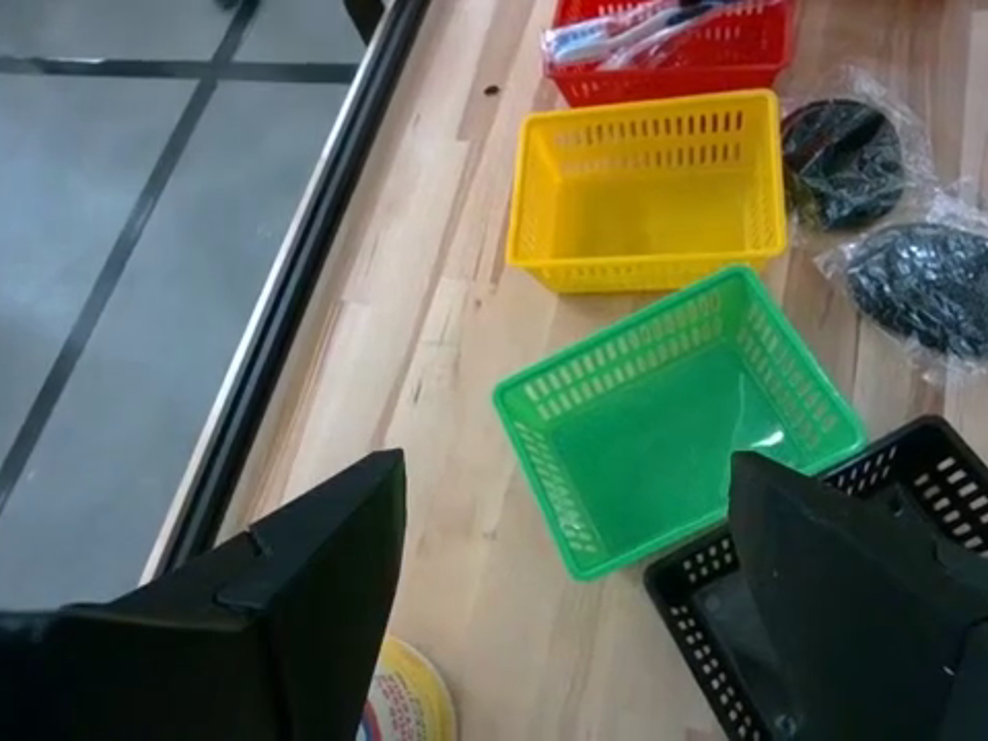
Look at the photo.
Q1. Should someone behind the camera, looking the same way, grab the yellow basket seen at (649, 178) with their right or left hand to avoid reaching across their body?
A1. Right.

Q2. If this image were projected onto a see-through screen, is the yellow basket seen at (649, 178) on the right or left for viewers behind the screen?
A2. Left.

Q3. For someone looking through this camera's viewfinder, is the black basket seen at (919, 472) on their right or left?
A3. Right.

